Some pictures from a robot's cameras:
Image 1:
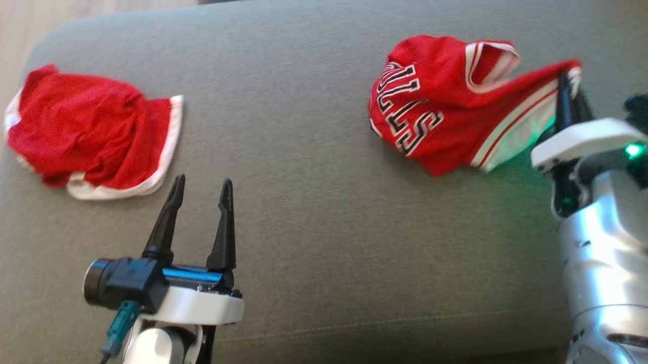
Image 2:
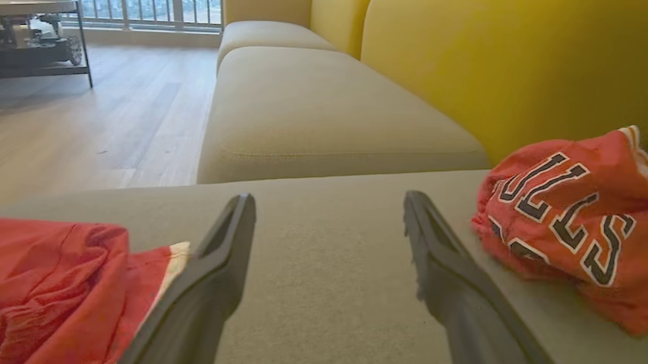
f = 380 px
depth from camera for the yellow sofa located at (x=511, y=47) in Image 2 Depth: 75.1 cm.
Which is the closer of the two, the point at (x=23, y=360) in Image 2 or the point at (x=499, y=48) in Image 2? The point at (x=23, y=360) in Image 2 is closer.
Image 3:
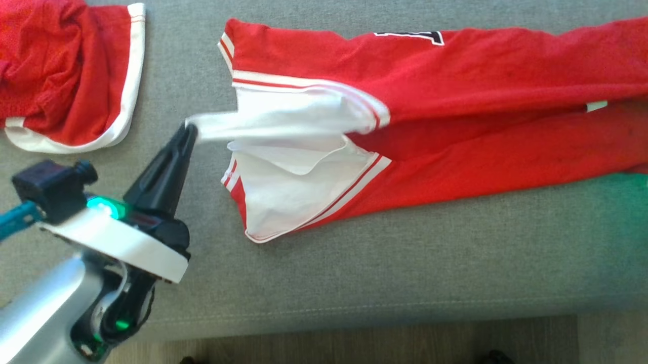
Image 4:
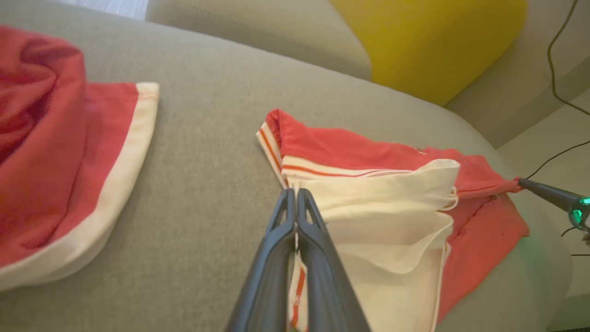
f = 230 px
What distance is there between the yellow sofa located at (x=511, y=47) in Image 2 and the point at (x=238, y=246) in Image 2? 82.8 cm or so.
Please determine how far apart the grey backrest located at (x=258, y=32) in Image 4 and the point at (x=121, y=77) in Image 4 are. That's roughly 36.2 cm.
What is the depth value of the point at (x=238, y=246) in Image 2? The camera is 8.7 cm from the point at (x=238, y=246) in Image 2.
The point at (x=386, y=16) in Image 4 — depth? Its depth is about 67.6 cm.
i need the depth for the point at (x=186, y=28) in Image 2 Approximately 358.2 cm.
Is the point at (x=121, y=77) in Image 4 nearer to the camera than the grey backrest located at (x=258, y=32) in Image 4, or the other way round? The point at (x=121, y=77) in Image 4, I think.
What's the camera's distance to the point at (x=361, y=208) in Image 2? Close to 41.7 cm.
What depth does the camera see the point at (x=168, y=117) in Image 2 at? Around 176.2 cm.
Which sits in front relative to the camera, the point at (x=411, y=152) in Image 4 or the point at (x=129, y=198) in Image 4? The point at (x=129, y=198) in Image 4 is nearer the lens.
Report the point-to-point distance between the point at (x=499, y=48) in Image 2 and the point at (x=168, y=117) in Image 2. Roughly 147.2 cm.
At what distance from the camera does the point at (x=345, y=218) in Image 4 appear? It's roughly 15.4 cm from the lens.
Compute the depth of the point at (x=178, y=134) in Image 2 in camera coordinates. It's about 157.7 cm away.
